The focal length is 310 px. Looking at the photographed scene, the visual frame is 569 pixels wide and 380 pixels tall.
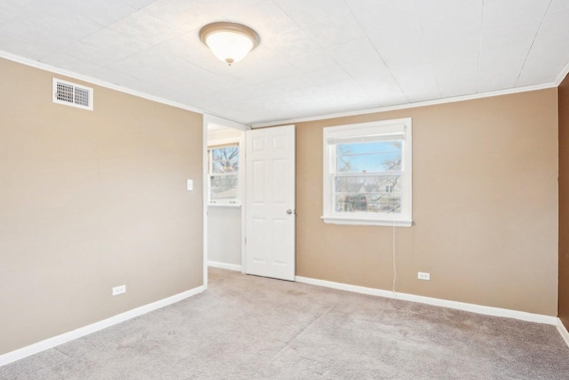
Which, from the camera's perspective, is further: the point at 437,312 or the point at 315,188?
the point at 315,188

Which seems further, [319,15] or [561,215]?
[561,215]

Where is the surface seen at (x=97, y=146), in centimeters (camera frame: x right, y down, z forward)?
(-179, -41, 305)

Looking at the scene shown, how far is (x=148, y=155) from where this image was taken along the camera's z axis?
3.52 meters

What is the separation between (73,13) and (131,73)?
3.14ft

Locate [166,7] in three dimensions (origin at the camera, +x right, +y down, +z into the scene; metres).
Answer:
(-0.68, -1.05, 1.85)

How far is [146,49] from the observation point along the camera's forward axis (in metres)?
2.40

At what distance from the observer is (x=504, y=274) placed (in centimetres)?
325

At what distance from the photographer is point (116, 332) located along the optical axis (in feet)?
9.67

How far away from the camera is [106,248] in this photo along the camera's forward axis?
10.2 feet

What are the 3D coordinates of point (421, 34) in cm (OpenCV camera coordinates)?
(93, -106, 213)

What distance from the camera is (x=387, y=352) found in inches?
99.7

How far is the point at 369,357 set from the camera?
96.8 inches

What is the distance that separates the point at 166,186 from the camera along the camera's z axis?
3.72m

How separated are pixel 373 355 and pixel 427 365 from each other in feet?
1.32

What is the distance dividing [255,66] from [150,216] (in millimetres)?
2025

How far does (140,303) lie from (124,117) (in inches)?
77.9

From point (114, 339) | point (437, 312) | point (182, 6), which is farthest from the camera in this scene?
point (437, 312)

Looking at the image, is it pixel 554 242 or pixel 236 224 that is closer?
pixel 554 242

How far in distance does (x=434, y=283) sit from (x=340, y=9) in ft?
10.3

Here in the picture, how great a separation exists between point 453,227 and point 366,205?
1066mm

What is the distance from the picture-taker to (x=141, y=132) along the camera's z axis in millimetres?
3457

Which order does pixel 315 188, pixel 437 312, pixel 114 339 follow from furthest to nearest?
pixel 315 188
pixel 437 312
pixel 114 339
